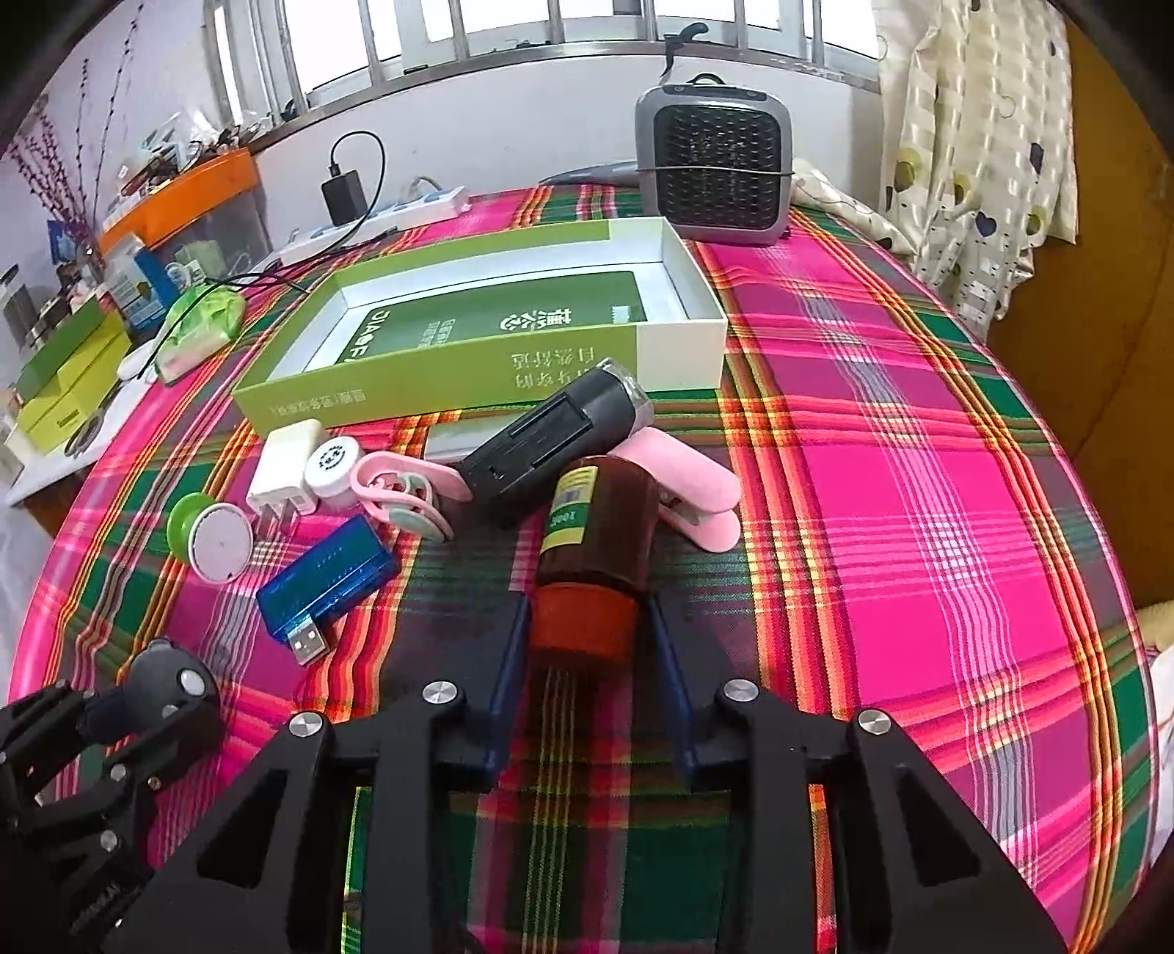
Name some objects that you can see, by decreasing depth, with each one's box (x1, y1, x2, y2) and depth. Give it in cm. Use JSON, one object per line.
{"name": "white power strip", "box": [274, 186, 470, 266], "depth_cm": 41.1}
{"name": "black power plug", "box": [321, 162, 368, 226], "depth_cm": 40.1}
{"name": "gray portable heater", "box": [635, 83, 792, 245], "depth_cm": 24.7}
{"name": "green cardboard box", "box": [233, 218, 726, 435], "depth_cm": 24.2}
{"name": "white round container", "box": [305, 436, 363, 511], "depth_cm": 15.5}
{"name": "pink clip", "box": [351, 451, 472, 503], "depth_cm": 15.4}
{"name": "white power adapter", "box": [247, 419, 326, 517], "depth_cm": 15.4}
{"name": "pink clip", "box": [350, 452, 454, 540], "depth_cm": 14.3}
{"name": "black flashlight", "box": [456, 358, 655, 525], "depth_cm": 14.1}
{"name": "white round container", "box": [188, 503, 254, 585], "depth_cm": 13.7}
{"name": "blue USB device", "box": [257, 515, 399, 666], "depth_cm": 13.2}
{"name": "pink clip", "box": [610, 427, 741, 553], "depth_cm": 12.6}
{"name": "brown bottle", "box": [531, 456, 659, 672], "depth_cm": 10.8}

